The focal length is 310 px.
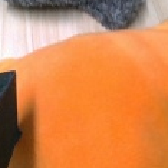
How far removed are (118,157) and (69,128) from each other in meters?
0.018

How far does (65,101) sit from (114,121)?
2.0 cm

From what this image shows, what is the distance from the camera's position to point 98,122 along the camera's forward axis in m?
0.099

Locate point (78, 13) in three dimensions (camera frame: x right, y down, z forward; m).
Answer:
(-0.005, -0.059, 0.260)

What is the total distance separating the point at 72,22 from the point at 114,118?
0.168 metres

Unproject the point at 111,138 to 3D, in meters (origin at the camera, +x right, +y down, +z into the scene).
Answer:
(0.008, 0.017, 0.096)

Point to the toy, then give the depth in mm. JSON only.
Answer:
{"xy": [111, 92], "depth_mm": 111}

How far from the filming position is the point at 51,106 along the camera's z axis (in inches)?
4.33

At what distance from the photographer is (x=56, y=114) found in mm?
106

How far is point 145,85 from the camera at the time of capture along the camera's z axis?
4.48 inches

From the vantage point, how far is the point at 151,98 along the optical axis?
0.108 meters

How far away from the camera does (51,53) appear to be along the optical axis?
142 mm

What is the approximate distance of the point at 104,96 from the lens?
0.357 ft

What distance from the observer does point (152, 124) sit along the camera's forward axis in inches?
3.89
